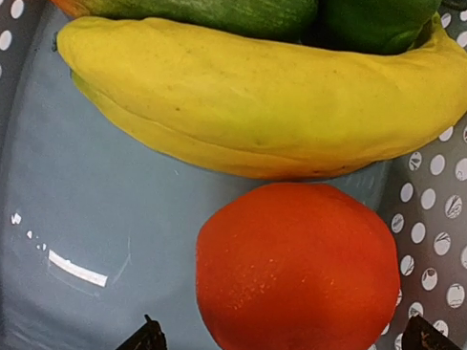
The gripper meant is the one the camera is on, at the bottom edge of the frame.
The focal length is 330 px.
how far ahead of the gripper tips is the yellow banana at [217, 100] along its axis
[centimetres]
1.7 centimetres
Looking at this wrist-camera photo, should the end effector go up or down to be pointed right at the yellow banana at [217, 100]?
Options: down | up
up
